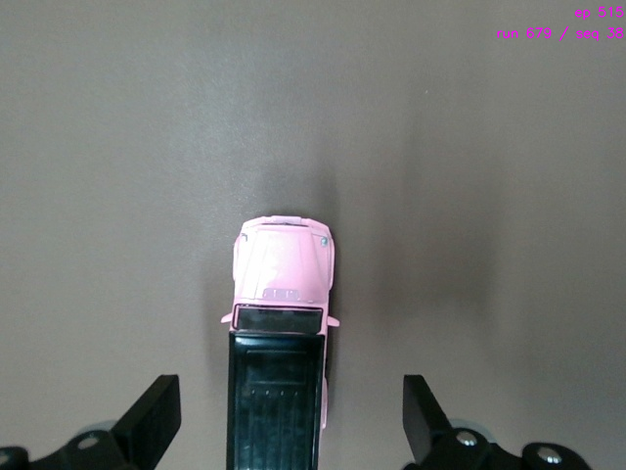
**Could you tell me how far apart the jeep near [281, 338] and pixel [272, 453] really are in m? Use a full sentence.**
The distance of the jeep near [281, 338] from pixel [272, 453] is about 0.053 m.

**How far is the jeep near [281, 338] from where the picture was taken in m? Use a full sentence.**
As far as I can tell, the jeep near [281, 338] is 0.166 m from the camera.

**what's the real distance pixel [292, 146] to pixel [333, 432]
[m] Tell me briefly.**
Between pixel [292, 146] and pixel [333, 432], the distance is 0.166 m.

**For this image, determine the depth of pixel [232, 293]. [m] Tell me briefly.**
The depth at pixel [232, 293] is 0.214 m.

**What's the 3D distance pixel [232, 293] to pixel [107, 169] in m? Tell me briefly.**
Between pixel [232, 293] and pixel [107, 169], the distance is 0.096 m.

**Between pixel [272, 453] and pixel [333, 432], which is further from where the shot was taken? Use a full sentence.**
Ranking pixel [333, 432] and pixel [272, 453] by depth, the farther comes out as pixel [333, 432].

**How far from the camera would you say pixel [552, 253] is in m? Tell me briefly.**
Along the camera's viewing axis, pixel [552, 253] is 0.214 m out.

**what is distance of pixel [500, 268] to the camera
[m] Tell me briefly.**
Pixel [500, 268] sits 0.214 m from the camera.

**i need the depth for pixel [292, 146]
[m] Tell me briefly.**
From the lens, pixel [292, 146] is about 0.207 m away.

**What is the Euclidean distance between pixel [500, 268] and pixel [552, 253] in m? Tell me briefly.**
The straight-line distance between pixel [500, 268] and pixel [552, 253] is 0.031 m.

